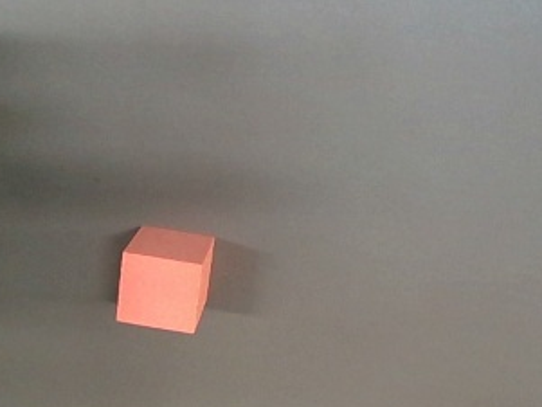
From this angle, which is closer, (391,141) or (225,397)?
(391,141)

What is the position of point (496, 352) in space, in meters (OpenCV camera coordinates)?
(0.198, 0.130, 0.600)

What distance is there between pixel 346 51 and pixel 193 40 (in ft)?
0.381

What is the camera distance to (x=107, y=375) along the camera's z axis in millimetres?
633

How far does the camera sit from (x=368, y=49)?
52.4cm

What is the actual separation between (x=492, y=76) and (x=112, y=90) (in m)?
0.294

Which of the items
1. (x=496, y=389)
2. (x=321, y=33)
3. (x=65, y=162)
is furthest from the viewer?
(x=496, y=389)

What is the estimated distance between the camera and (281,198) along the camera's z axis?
0.569m

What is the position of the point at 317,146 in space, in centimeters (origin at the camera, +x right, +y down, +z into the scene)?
(3.8, -4.5, 55.2)

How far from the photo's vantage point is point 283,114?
546mm

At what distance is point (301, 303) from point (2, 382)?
0.922ft

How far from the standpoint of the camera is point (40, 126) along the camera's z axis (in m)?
0.564

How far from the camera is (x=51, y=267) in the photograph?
1.976 feet

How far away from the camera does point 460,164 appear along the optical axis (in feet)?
1.797

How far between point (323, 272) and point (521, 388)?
210mm

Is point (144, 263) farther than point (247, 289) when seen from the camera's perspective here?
No

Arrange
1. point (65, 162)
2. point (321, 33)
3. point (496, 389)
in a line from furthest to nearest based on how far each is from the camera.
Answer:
point (496, 389), point (65, 162), point (321, 33)

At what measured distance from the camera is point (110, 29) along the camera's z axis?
21.04 inches

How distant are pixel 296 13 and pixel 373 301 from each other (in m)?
0.247

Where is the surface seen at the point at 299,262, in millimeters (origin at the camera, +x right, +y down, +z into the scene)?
(25, 49, 585)

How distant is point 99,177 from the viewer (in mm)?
573

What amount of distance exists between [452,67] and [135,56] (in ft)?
0.794
